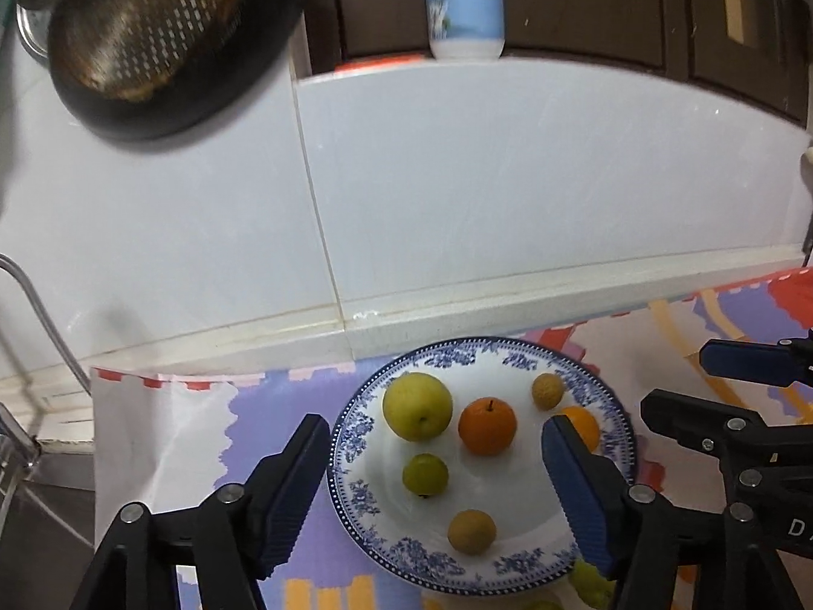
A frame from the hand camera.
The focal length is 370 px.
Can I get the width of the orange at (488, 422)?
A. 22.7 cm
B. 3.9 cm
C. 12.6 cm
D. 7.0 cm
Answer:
B
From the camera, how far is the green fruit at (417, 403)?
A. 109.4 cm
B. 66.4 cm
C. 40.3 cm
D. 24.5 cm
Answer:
D
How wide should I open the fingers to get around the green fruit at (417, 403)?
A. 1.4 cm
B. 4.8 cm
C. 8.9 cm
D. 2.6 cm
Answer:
B
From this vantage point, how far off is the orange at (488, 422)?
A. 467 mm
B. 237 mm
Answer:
B
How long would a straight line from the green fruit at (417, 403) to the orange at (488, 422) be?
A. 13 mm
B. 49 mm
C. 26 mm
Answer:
B
